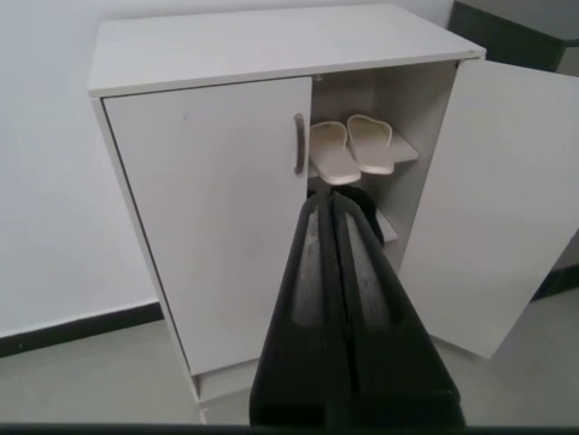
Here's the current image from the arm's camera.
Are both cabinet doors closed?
No, one is open.
What's the distance between point <13, 22> and point <397, 22>, in mm?
Approx. 576mm.
700mm — is point <218, 83> closer than that to the camera? Answer yes or no.
Yes.
How far away does the white slippers at pixel <360, 145> sit from the point where this was shot, in mm?
Approx. 705mm.
Distance of point <471, 411> from the lens, in mm?
Approx. 951mm.
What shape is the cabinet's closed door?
Rectangular.
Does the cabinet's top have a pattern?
No, the top is plain white with no visible pattern.
